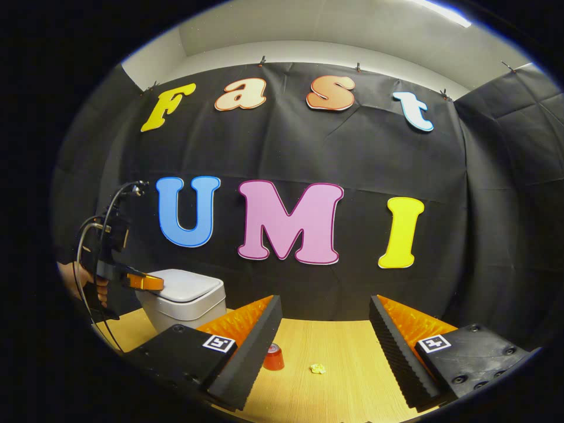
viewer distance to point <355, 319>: 64.7 centimeters
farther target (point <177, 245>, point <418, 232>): Point <177, 245>
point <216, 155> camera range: 67.0 centimeters
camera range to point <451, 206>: 57.4 centimeters
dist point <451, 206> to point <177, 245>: 120.3 centimeters
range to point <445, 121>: 59.8 centimeters
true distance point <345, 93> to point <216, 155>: 62.6 centimeters
